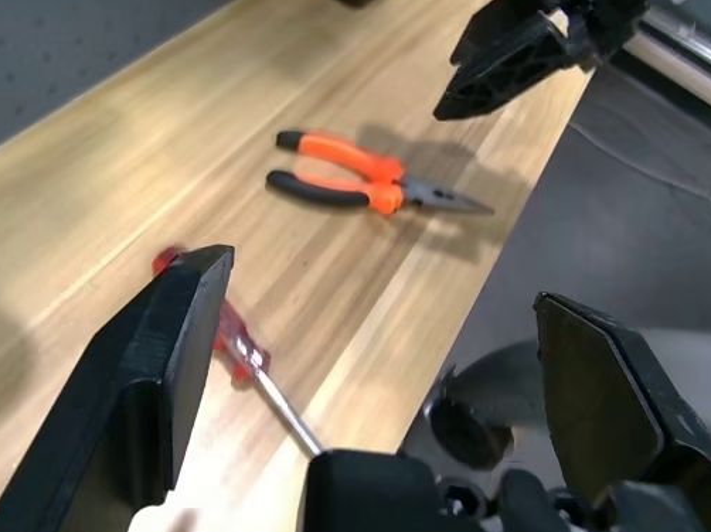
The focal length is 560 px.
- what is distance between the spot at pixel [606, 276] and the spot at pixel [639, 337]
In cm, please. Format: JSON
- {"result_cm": 126.4}
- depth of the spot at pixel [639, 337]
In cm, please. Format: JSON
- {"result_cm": 10.6}
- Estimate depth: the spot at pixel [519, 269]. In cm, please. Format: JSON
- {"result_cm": 121.6}
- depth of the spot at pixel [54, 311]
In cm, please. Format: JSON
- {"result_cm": 29.9}
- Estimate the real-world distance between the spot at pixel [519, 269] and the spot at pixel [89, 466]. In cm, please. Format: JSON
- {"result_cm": 121.2}
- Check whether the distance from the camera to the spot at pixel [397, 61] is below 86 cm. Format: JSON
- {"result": true}
